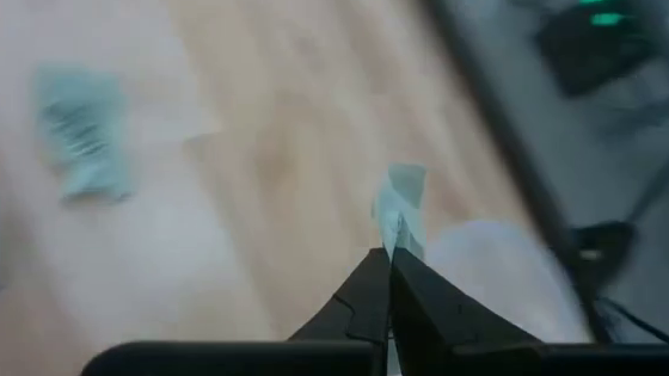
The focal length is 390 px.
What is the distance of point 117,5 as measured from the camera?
21.4 centimetres

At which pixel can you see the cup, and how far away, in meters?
[493, 278], 0.293 meters

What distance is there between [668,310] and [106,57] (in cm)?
290.2

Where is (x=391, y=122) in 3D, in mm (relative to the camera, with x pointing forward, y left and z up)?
(291, -43, 49)

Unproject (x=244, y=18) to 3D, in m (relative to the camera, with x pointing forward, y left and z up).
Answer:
(0.254, 0.058, 0.109)

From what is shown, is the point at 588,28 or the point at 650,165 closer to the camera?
the point at 588,28

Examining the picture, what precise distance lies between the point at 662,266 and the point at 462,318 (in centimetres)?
296.9

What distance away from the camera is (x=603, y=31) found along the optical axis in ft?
7.064

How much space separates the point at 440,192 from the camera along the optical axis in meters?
0.294

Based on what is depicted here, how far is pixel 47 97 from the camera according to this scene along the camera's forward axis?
0.597 ft

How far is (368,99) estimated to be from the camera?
28.7 centimetres

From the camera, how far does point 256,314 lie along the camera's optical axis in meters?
0.196

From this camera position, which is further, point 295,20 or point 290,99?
point 295,20

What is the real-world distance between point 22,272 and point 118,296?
36 mm

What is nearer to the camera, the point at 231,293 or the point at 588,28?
the point at 231,293

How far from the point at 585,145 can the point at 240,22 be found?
2620 millimetres

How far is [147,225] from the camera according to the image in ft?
0.608

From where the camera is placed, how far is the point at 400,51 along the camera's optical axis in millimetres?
323
